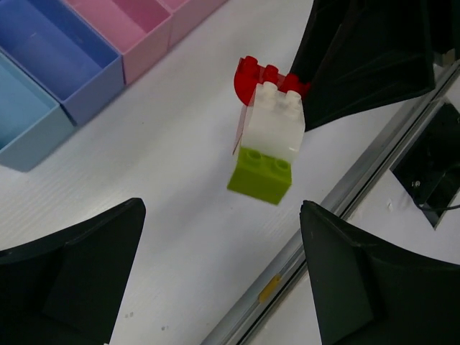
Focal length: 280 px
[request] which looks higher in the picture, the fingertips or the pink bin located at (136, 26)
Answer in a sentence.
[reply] In the picture, the pink bin located at (136, 26) appears higher than the fingertips.
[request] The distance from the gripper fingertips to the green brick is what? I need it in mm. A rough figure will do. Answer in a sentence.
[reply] The green brick is located 28 mm from the end effector's fingertips.
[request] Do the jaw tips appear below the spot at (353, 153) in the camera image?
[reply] Yes.
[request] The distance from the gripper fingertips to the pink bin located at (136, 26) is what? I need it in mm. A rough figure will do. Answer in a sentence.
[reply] The pink bin located at (136, 26) is located 308 mm from the end effector's fingertips.
